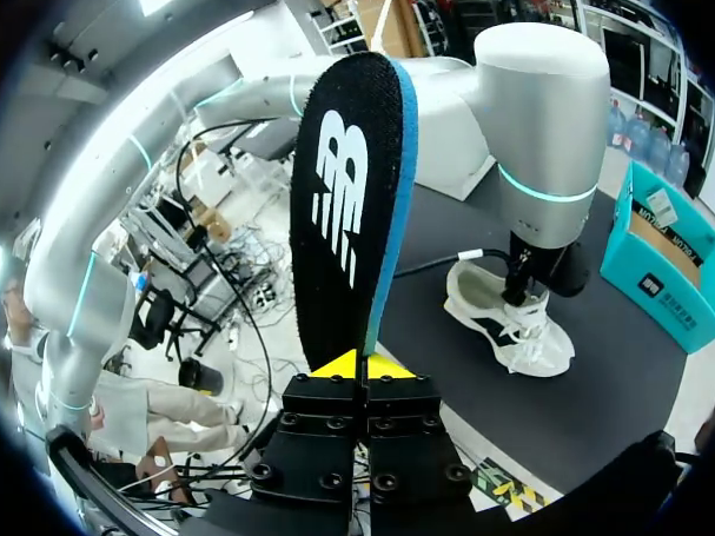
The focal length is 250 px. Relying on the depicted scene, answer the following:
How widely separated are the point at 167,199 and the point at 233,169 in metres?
1.419

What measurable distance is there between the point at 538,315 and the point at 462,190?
0.384 m

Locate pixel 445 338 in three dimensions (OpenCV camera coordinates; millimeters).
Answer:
(170, 137, 448)

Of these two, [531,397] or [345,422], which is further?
[531,397]

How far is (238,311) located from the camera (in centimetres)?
184.1

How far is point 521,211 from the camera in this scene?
0.182 m

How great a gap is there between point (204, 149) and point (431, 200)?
406.6 cm

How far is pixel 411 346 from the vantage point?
467 mm

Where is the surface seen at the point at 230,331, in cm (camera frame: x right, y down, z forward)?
(-100.3, 50.4, 174.5)

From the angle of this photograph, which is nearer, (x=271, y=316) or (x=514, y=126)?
(x=514, y=126)

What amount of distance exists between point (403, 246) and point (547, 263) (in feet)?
1.294

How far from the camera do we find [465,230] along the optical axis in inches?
21.91

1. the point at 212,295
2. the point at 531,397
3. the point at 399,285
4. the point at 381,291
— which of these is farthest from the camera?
the point at 212,295

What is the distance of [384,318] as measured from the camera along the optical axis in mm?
525

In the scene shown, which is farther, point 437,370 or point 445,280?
point 445,280

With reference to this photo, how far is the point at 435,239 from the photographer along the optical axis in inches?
22.75

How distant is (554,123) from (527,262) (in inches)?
7.69

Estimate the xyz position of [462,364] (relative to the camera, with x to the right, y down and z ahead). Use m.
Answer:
(0.192, 0.180, 0.408)

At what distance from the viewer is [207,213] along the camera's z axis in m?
2.590

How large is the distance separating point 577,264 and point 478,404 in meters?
0.288

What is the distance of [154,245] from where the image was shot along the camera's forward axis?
1.627m

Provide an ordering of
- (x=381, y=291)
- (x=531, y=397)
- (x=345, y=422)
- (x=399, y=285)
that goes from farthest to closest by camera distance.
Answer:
(x=399, y=285), (x=531, y=397), (x=381, y=291), (x=345, y=422)

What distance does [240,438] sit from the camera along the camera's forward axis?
1.100 metres
